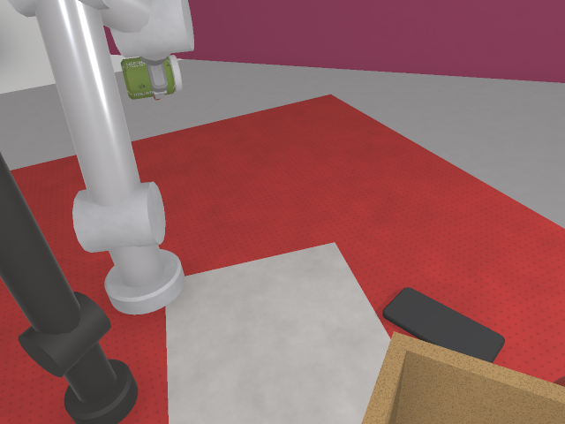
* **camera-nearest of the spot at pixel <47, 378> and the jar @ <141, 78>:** The spot at pixel <47, 378>
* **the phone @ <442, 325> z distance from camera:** 0.54 metres
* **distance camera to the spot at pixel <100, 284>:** 0.66 metres
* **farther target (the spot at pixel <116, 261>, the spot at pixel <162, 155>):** The spot at pixel <162, 155>
